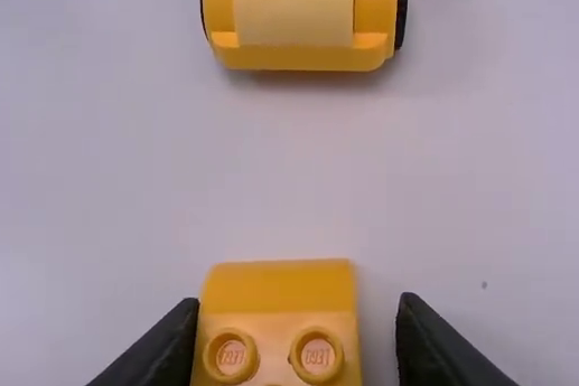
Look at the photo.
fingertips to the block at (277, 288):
0.4 in
